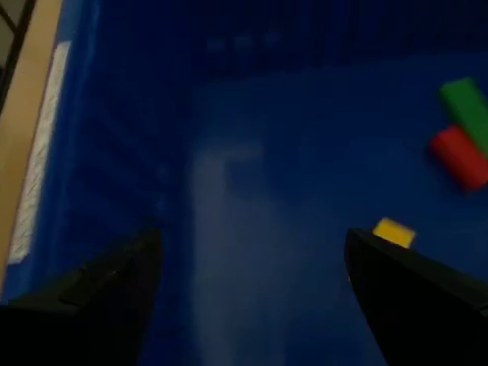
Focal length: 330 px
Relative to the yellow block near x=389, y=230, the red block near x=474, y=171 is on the right in the image.
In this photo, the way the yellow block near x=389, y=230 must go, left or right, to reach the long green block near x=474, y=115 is right.
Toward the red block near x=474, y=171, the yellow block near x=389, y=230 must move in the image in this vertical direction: up.
